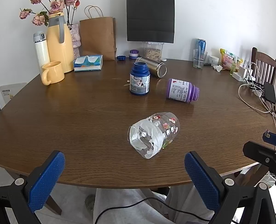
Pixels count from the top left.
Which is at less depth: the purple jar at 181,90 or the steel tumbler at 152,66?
The purple jar

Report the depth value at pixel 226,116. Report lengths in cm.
39 centimetres

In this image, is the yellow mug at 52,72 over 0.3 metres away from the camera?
Yes

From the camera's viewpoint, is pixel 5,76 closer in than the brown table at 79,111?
No

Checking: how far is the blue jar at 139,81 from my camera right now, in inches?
17 inches

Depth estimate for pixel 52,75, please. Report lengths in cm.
49 centimetres

